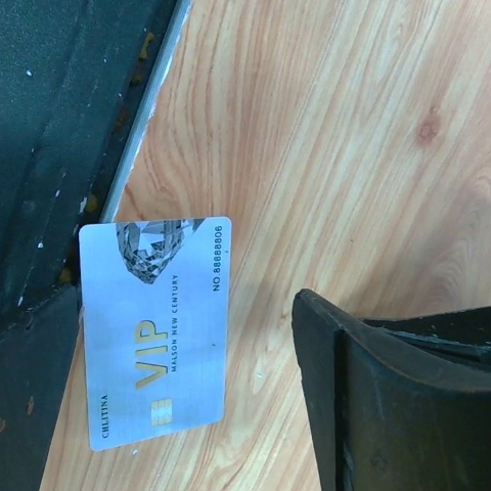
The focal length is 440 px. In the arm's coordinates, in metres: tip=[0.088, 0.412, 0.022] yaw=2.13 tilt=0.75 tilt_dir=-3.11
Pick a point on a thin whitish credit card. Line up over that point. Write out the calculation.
Thin whitish credit card: pixel (155, 263)
Spot straight below the gripper: (174, 287)
Gap right in the picture ≈ -0.007 m
Gap up in the picture ≈ 0.010 m
Picture right, in the arm's axes = (cos(yaw), sin(yaw)) = (cos(2.13), sin(2.13)) = (-0.531, 0.848)
Picture up, in the arm's axes = (-sin(yaw), cos(yaw)) = (-0.848, -0.531)
Move = gap right × picture right + gap up × picture up = -0.007 × (-0.531, 0.848) + 0.010 × (-0.848, -0.531) = (-0.005, -0.011) m
Goal = tip + move = (0.088, 0.412) + (-0.005, -0.011) = (0.083, 0.401) m
Distance to move = √((-0.005)² + (-0.011)²) = 0.012 m
Lined up to begin with (within 0.02 m)? 0.012 < 0.02, so yes
